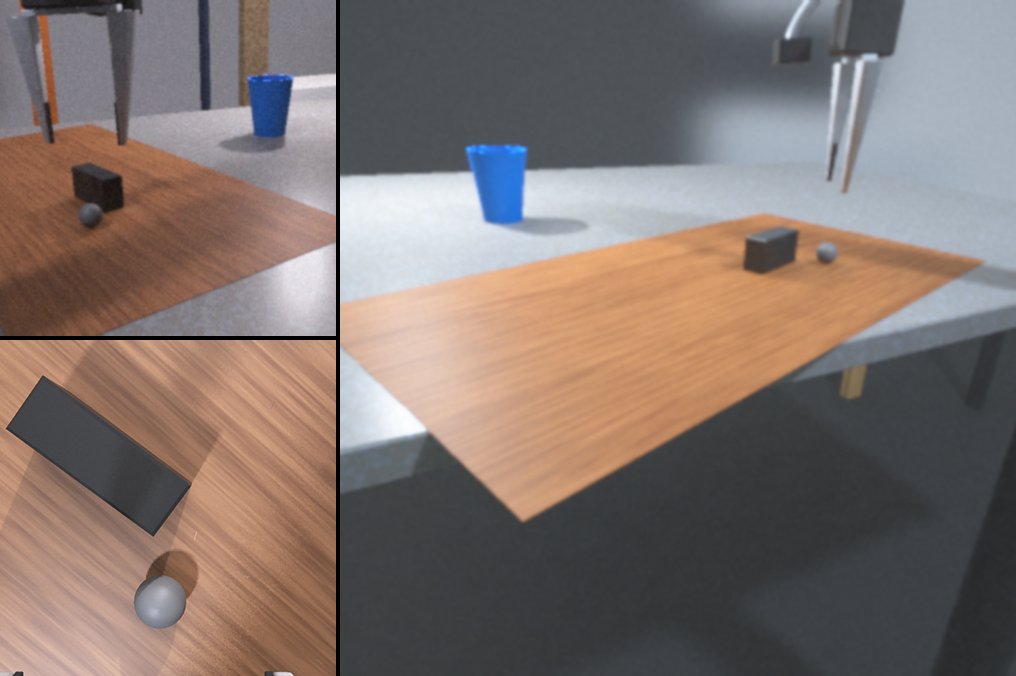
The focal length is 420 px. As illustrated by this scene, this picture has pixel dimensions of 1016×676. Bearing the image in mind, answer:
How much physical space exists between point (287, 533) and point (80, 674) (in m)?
0.128

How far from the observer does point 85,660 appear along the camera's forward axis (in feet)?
0.719

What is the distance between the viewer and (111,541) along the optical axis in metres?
0.212

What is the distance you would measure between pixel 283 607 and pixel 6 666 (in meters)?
0.145

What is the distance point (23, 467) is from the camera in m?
0.212

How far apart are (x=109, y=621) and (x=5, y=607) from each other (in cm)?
5.3

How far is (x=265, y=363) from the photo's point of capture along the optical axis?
199mm

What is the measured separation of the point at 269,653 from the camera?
0.213 m

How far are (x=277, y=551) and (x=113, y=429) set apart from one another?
10.1 centimetres

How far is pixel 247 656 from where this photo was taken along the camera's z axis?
8.41 inches

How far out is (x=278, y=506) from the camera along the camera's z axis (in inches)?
8.08

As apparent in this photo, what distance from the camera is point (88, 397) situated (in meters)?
0.207

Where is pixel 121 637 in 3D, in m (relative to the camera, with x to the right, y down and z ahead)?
(-0.024, 0.066, 0.217)

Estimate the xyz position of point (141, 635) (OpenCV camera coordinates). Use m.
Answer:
(-0.014, 0.065, 0.216)

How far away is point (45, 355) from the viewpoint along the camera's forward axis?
8.11 inches

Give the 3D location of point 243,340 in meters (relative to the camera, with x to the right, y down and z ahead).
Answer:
(0.036, -0.080, 0.199)
